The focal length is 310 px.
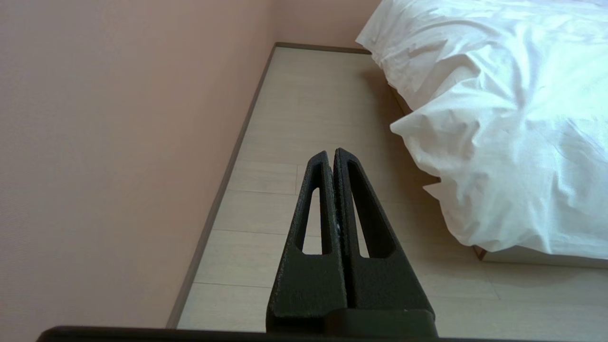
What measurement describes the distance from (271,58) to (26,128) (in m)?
2.38

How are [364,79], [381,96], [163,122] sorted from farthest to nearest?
[364,79], [381,96], [163,122]

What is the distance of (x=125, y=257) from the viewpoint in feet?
1.68

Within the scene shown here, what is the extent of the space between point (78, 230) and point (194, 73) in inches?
20.24

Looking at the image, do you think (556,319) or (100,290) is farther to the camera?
(556,319)

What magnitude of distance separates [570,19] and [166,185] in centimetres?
150.0

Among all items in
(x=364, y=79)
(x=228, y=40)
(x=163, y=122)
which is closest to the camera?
(x=163, y=122)

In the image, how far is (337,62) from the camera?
259.0cm

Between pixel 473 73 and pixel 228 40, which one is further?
pixel 228 40

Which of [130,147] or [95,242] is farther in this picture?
[130,147]

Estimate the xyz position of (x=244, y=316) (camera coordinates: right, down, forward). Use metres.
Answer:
(-0.151, 0.364, 0.789)

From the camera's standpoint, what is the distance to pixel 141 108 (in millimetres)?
534

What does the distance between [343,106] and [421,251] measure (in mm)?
1107

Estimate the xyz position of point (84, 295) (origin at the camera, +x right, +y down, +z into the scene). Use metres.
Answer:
(-0.296, 0.165, 0.416)

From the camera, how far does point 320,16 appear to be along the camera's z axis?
2.68 metres

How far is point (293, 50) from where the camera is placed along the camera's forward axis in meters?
2.78

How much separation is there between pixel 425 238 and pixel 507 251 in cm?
23.5

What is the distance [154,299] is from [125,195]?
0.26 meters

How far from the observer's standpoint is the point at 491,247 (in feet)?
2.29

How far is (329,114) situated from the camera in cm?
177.2

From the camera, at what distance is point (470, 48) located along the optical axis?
0.77 meters

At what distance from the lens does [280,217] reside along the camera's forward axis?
1070mm

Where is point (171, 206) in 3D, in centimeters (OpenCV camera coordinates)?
(-29.5, 7.3, 69.2)
